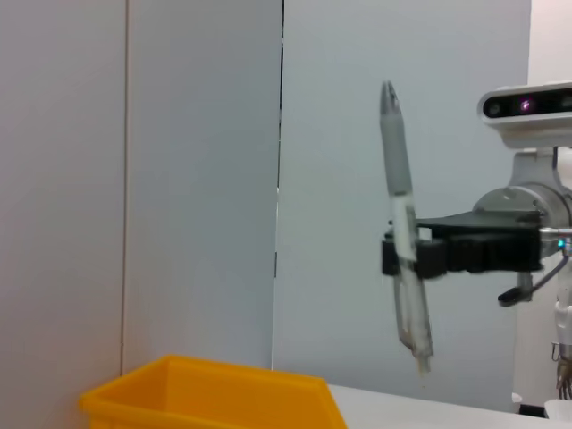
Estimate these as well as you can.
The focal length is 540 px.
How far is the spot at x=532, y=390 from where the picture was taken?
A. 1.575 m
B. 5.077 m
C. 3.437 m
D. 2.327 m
D. 2.327 m
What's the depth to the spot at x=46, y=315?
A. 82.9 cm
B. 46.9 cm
B. 46.9 cm
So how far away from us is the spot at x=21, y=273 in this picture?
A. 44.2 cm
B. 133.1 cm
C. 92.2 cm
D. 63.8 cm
A. 44.2 cm
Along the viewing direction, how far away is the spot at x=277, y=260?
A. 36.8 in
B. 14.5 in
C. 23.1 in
A. 36.8 in
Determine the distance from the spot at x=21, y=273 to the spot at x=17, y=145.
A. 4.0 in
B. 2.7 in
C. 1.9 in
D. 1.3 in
A. 4.0 in
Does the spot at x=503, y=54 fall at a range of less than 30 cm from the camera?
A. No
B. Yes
A. No
